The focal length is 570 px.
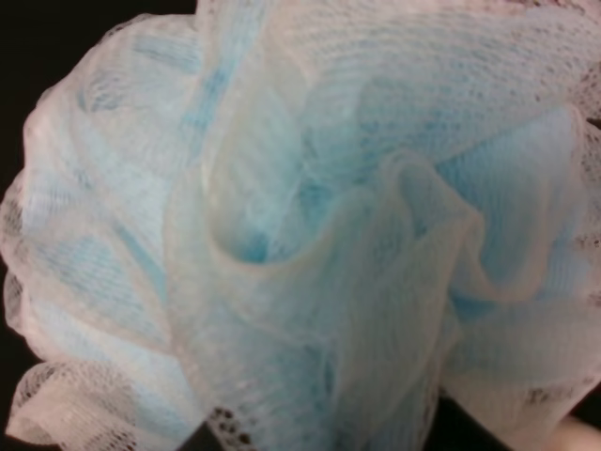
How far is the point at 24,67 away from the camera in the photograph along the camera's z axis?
0.900 feet
